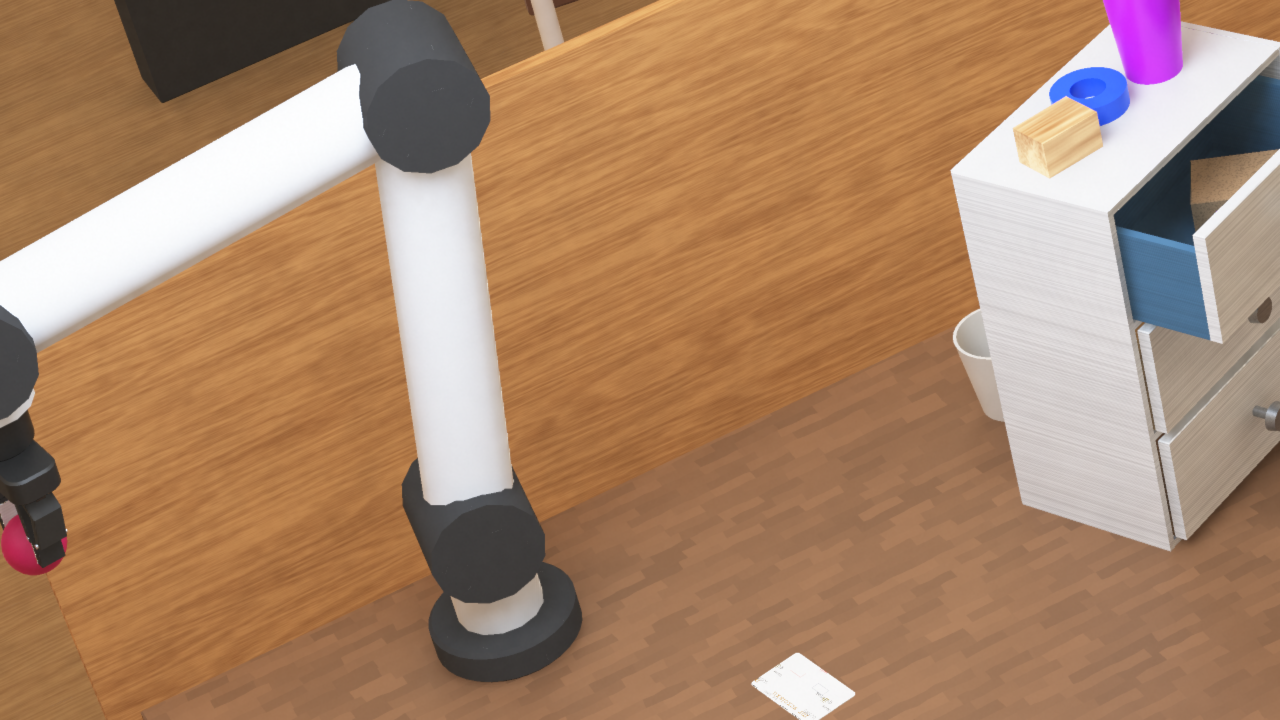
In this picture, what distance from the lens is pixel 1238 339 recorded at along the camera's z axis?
3.281 m

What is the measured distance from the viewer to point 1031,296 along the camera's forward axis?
322.2 cm

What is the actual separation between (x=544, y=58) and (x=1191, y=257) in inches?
32.03

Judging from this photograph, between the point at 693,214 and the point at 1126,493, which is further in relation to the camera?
the point at 693,214

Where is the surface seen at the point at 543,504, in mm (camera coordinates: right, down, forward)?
(-101, 151, 3880)

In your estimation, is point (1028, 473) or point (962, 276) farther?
point (962, 276)

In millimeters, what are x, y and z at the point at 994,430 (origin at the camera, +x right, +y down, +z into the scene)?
(334, 66, 3502)

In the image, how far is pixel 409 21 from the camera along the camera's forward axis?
10.123ft

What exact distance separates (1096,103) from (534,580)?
66.7 centimetres

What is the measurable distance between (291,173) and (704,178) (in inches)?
31.38

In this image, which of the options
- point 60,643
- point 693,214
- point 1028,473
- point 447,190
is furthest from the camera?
point 60,643

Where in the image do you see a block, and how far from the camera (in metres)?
(1058, 137), 3.142 metres

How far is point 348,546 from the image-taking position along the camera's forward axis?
149.58 inches

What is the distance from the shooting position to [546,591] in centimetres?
340.3

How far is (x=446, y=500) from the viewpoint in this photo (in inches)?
129.40

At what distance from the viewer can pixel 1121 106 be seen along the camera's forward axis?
3.204m

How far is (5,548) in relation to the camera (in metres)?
3.206

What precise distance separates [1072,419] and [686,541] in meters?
0.404
